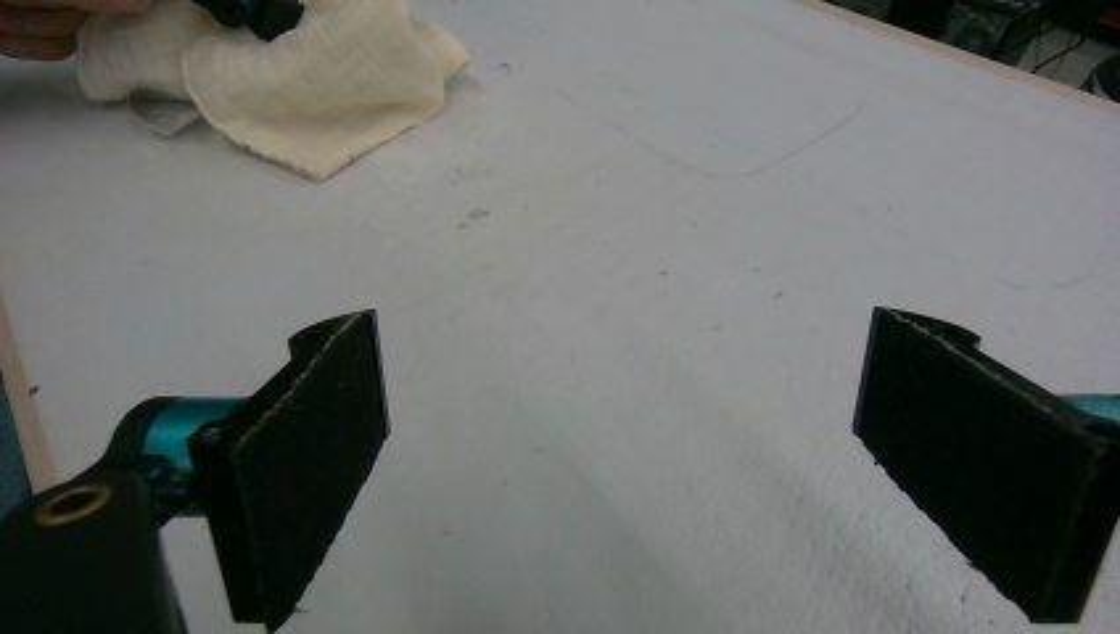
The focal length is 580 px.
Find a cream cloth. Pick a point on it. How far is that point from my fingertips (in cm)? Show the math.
Where the fingertips would meet: at (604, 350), depth ~ 11.2 cm
Cream cloth: at (310, 96), depth ~ 27.8 cm
Ahead = object depth - fingertip depth = 27.8 - 11.2 = 16.6 cm
Right of the fingertips ~ -13.0 cm
Down from the fingertips ~ -11.3 cm
Distance = sqrt(ahead**2 + right**2 + down**2) = sqrt(16.6**2 + (-13.0)**2 + (-11.3)**2) = 23.9 cm
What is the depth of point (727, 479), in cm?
16.5
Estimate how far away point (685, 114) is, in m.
0.312
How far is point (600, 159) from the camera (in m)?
0.278
